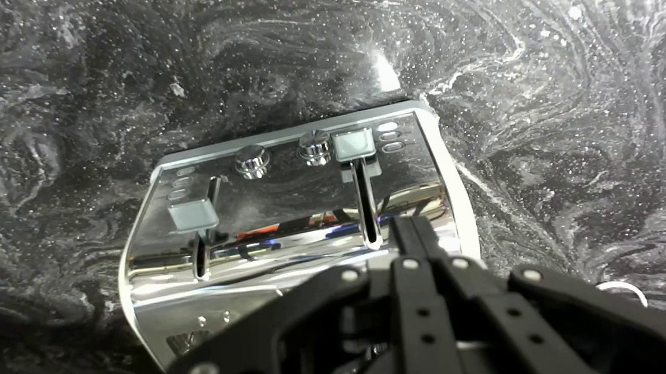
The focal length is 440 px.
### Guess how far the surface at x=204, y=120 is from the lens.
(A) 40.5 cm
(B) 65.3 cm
(A) 40.5 cm

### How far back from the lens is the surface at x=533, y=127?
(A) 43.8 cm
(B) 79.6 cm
(A) 43.8 cm

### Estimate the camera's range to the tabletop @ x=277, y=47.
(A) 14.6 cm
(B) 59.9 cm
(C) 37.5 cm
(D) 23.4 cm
(C) 37.5 cm

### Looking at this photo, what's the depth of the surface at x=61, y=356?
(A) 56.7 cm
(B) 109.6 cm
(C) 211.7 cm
(A) 56.7 cm

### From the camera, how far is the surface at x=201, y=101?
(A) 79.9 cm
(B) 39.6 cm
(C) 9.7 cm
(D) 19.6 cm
(B) 39.6 cm

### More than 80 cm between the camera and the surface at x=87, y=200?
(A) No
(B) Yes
(A) No

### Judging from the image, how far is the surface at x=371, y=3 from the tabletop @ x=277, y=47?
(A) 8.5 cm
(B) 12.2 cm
(A) 8.5 cm

